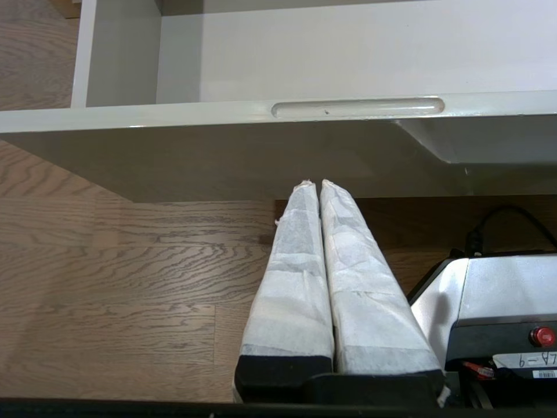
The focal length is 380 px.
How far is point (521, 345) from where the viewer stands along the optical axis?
0.550m

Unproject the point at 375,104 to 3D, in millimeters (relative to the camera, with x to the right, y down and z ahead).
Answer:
(69, -75, 270)

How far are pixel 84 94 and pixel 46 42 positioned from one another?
2.830ft

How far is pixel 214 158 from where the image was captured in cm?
34.0

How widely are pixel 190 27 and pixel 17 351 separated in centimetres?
80.2

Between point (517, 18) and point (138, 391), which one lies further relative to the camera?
point (138, 391)

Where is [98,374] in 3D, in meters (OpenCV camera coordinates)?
(-0.392, 0.360, 0.814)

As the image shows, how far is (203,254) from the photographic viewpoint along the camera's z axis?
854 mm

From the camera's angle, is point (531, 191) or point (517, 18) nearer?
point (531, 191)

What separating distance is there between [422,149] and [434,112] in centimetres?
5.6

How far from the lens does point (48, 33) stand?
3.328 ft

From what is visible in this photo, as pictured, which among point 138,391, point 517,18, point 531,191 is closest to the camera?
point 531,191

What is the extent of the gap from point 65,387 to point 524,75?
3.359 ft

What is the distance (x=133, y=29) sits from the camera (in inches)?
17.61

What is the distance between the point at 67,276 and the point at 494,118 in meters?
0.901

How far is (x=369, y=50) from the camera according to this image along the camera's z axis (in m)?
0.507

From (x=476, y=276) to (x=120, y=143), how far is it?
531 millimetres

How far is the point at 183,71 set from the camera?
52.3cm

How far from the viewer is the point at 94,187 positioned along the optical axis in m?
0.904

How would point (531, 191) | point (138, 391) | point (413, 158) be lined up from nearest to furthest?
point (413, 158), point (531, 191), point (138, 391)

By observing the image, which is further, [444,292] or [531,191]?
[444,292]

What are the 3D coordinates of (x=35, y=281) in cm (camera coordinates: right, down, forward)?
(-56.1, 16.9, 86.8)

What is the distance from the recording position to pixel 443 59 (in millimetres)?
497
